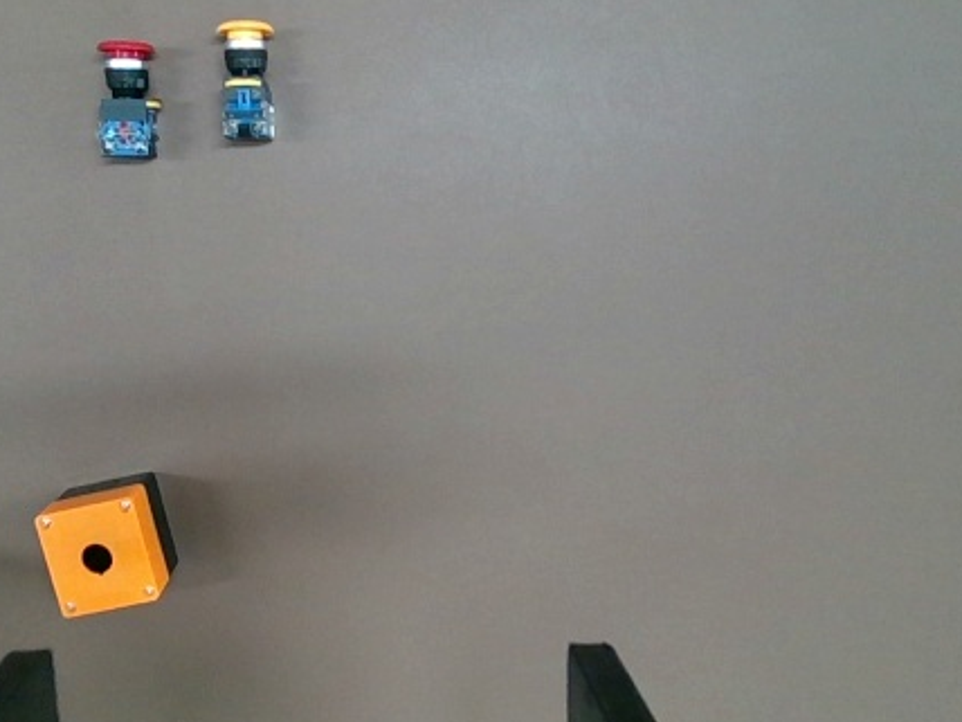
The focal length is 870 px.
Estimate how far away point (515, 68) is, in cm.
61.1
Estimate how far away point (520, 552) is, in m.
0.67
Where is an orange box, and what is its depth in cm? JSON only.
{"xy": [106, 545], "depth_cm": 60.2}
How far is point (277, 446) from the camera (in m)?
0.66
